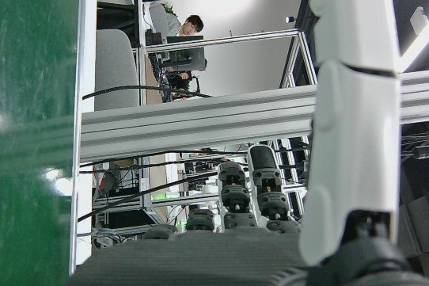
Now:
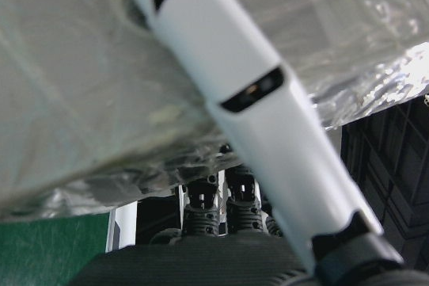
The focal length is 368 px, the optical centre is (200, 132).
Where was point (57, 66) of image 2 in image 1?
out of view
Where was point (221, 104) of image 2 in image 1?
moved
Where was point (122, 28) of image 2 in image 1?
out of view
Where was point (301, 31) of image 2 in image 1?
out of view
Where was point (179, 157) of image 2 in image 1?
out of view
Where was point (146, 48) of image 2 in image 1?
out of view
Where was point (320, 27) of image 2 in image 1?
out of view
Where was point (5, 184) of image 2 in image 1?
out of view
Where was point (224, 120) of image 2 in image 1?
moved
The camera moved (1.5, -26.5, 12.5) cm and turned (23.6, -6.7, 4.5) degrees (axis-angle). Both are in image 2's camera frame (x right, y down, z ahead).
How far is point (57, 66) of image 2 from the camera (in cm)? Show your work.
In image 1: out of view, so can't triangulate
Estimated depth ≈ 11.3 cm
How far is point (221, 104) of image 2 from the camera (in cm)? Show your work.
In image 1: it moved, so can't triangulate
Estimated depth ≈ 8.3 cm
